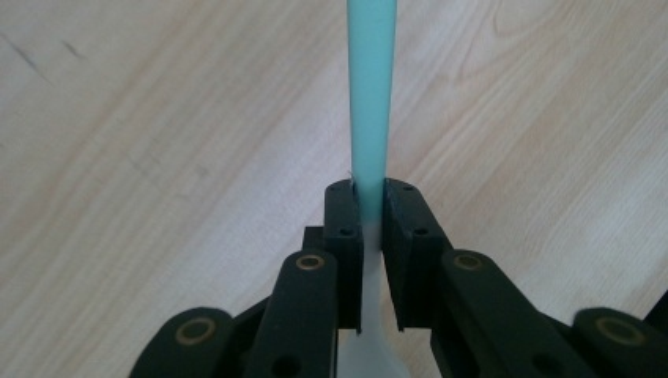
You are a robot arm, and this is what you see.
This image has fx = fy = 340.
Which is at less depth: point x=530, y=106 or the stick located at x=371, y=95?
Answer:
The stick located at x=371, y=95, I think.
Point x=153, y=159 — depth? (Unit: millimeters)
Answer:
That's 174 mm.
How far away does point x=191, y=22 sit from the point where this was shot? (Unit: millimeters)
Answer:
Approximately 179 mm.
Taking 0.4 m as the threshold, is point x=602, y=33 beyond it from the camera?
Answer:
No.
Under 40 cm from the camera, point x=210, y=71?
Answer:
Yes.
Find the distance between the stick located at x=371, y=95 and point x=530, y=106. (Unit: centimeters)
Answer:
They're about 11.6 cm apart.
